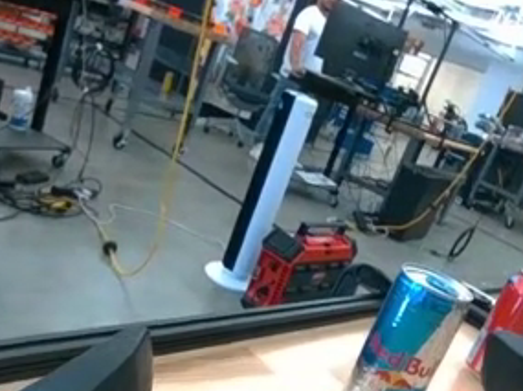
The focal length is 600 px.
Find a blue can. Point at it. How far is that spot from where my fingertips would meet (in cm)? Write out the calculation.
Where the fingertips would meet: pixel (320, 355), depth ≈ 11.0 cm
Blue can: pixel (397, 366), depth ≈ 39.2 cm
Ahead = object depth - fingertip depth = 39.2 - 11.0 = 28.2 cm
Right of the fingertips ≈ 7.7 cm
Down from the fingertips ≈ 5.6 cm
Distance = sqrt(ahead^2 + right^2 + down^2) = sqrt(28.2^2 + 7.7^2 + 5.6^2) = 29.8 cm
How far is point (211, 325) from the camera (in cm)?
49.2
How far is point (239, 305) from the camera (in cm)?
248.1
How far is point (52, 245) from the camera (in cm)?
240.3
